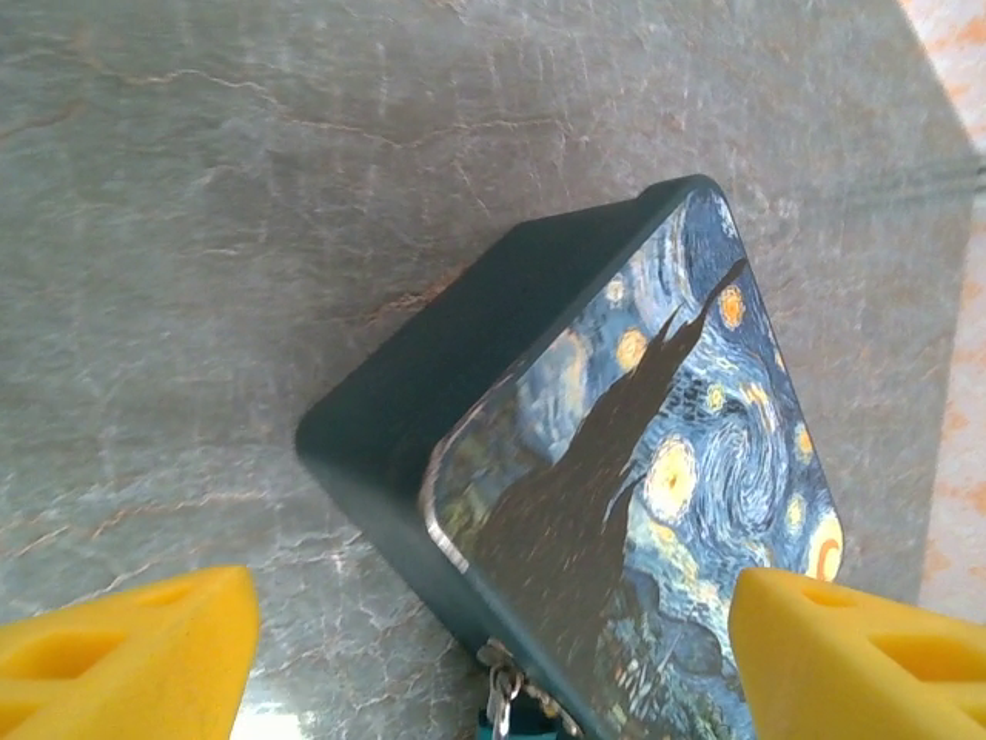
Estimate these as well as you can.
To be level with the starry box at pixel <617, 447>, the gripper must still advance 0.058 metres.
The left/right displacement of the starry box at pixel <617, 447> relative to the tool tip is 0.030 metres to the right.
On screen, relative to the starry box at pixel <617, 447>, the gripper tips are lower.
